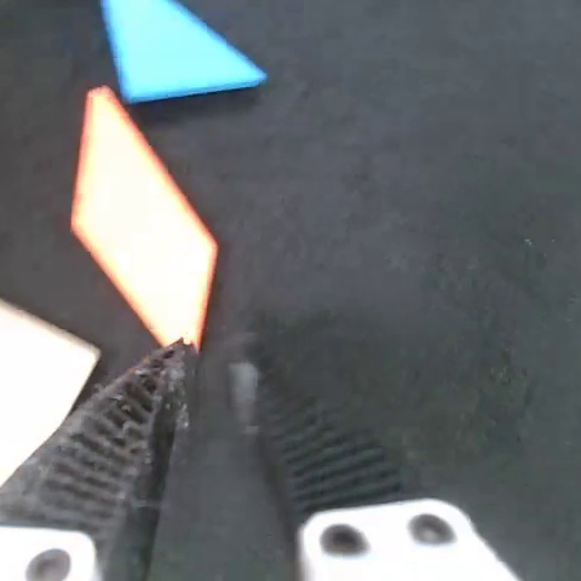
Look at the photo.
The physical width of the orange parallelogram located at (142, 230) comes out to 3.0 centimetres.
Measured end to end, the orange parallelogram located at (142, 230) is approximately 6.0 centimetres.
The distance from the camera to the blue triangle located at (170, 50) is 14.1 centimetres.
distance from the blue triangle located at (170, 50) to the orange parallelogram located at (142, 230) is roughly 4.7 centimetres
